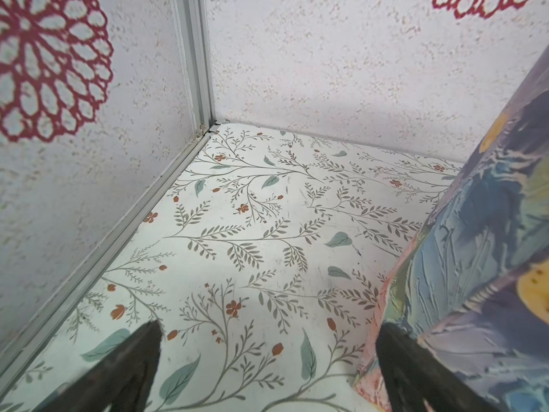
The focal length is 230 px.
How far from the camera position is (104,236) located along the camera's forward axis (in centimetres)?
28.0

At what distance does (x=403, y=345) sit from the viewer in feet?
0.262

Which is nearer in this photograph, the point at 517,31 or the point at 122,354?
the point at 122,354

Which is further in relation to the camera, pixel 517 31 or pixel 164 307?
pixel 517 31

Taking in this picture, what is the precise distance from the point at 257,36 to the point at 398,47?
0.704ft

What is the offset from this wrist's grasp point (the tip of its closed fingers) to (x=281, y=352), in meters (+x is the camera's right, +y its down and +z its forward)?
(0.008, 0.057, 0.087)

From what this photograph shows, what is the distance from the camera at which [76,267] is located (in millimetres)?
252

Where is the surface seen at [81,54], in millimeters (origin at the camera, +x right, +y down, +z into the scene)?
(-193, -142, 225)

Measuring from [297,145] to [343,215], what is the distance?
0.152m

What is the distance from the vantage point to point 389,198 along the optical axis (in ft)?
1.024

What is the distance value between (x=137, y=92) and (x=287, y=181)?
0.745 feet

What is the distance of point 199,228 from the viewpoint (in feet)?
0.847

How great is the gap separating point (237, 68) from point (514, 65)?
412 mm

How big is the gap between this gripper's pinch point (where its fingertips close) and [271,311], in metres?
0.114

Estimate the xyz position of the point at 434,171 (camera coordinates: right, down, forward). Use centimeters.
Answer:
(24.6, -5.0, 35.9)

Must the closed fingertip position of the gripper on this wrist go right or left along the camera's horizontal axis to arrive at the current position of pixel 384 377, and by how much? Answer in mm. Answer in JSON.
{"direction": "right", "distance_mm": 47}

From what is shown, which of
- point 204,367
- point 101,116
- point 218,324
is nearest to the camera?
point 204,367

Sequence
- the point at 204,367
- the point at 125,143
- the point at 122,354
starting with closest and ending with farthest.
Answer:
the point at 122,354 → the point at 204,367 → the point at 125,143

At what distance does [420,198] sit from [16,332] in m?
0.461

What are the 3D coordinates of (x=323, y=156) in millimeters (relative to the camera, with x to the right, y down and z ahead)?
(76, -73, 366)

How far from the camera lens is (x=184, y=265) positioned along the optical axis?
0.741 ft

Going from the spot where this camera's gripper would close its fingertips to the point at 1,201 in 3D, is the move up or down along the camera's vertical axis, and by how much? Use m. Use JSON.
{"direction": "up", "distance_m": 0.054}

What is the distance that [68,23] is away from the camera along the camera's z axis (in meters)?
0.208

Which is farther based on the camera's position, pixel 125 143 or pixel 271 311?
pixel 125 143

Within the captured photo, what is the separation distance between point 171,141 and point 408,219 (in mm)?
362

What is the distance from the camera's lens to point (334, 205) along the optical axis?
29.6 centimetres

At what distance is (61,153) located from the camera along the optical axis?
0.221m
